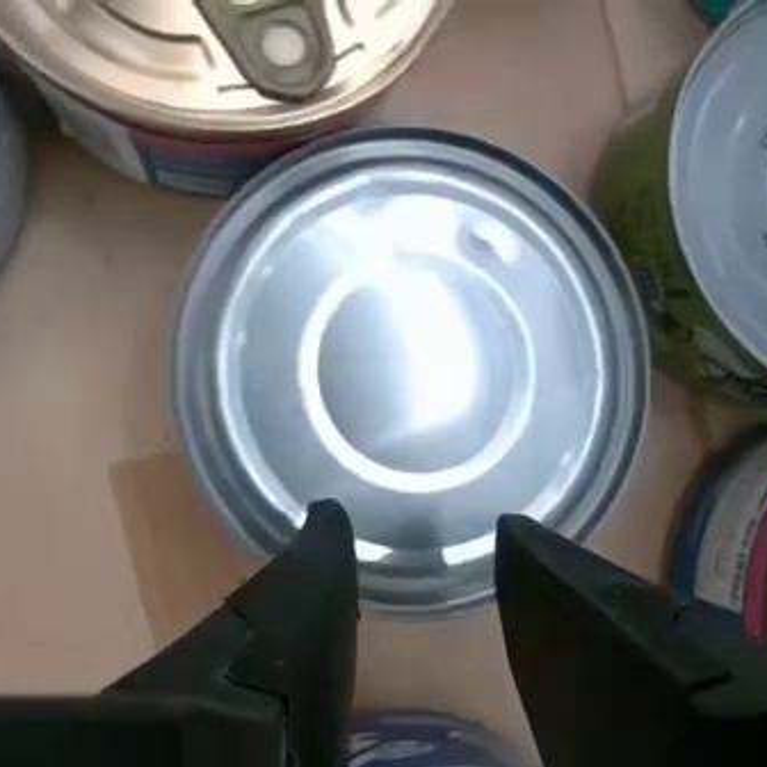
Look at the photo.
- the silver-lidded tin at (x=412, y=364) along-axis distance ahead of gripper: 2.7 cm
